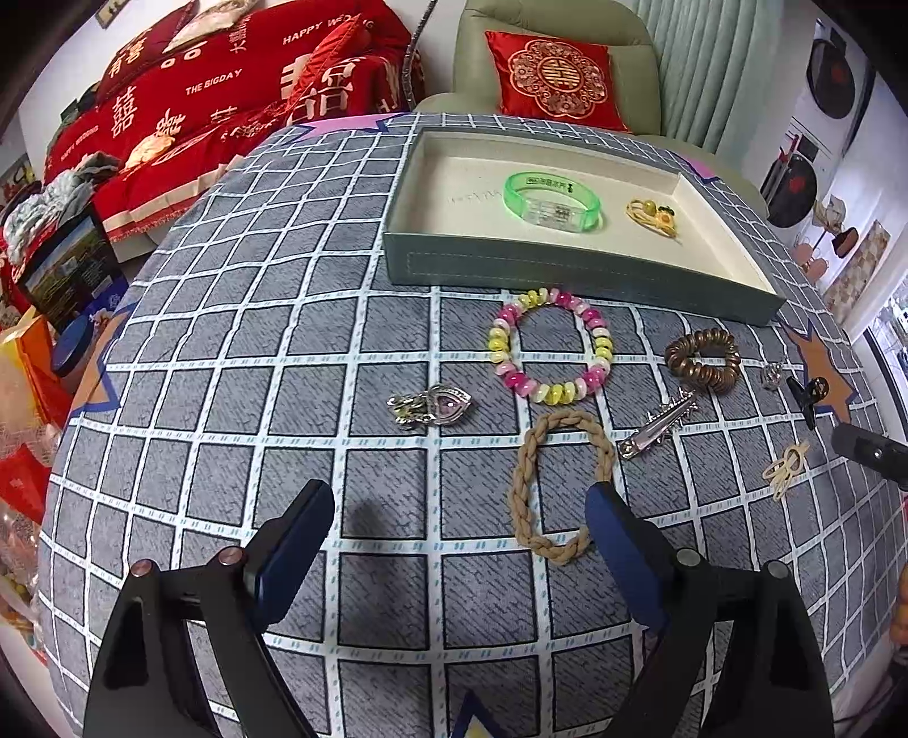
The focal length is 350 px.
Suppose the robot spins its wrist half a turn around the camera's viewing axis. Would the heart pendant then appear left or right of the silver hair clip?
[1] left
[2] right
[2] right

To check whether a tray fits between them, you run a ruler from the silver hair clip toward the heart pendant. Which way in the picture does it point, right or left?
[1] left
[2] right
[1] left

